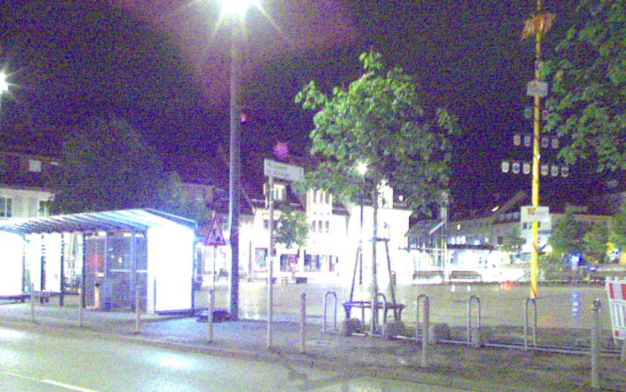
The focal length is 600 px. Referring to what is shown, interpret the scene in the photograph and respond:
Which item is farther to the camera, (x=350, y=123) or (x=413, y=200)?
(x=413, y=200)

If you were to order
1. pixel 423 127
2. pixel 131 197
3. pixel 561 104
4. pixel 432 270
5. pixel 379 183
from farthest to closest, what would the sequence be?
pixel 432 270 → pixel 131 197 → pixel 379 183 → pixel 423 127 → pixel 561 104

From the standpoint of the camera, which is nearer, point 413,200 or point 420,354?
point 420,354

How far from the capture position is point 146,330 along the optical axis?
12.0 meters

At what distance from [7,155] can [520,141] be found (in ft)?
104

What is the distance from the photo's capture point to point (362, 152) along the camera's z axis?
11.9m

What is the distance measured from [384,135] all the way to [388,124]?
13.2 inches

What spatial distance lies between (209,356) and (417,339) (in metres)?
3.61

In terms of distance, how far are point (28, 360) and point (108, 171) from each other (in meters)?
24.1

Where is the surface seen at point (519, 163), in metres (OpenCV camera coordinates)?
(7.75, -1.13, 24.14)

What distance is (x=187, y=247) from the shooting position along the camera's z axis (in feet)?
48.4

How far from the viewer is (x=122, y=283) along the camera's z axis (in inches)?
692

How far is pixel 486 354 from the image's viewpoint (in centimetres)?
919

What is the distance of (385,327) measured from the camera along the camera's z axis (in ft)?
37.4

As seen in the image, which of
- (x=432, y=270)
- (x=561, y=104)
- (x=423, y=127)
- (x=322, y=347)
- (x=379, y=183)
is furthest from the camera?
(x=432, y=270)

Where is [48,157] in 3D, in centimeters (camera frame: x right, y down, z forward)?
(-1864, -270, 4107)

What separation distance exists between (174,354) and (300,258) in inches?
2205

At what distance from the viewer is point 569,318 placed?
1542cm

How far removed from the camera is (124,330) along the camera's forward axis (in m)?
11.9

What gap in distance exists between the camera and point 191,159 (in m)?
54.1

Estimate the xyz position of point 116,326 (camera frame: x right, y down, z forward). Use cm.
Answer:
(-435, 279, 1273)

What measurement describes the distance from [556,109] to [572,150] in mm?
1007

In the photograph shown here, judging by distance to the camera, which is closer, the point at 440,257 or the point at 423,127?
the point at 423,127
